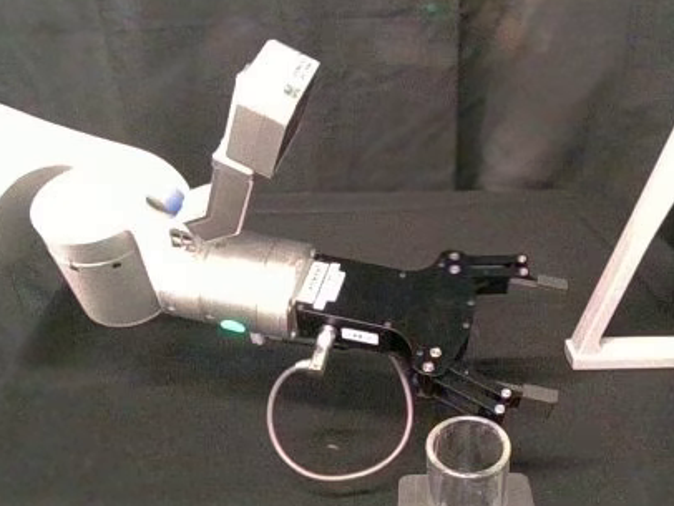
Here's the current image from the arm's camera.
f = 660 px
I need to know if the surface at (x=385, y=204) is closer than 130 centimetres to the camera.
Yes
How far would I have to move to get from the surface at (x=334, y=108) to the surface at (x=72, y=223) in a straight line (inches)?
17.4 inches
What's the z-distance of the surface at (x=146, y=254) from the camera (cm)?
37.4 centimetres
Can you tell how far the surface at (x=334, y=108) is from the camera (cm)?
75.8 centimetres
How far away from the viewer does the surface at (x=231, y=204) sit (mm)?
321 millimetres
